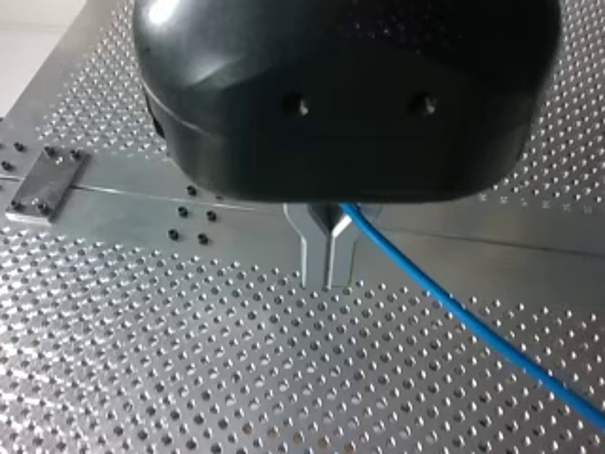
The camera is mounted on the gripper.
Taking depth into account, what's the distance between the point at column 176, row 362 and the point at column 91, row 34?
Straight line: 509 mm.
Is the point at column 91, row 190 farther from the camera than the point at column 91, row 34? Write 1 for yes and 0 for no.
0
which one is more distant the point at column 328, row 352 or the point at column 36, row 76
The point at column 36, row 76, by depth.
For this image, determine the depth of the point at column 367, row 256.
547 mm, roughly.
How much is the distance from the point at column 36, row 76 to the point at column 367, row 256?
~487 mm
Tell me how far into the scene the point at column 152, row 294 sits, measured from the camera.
Roughly 523 mm.
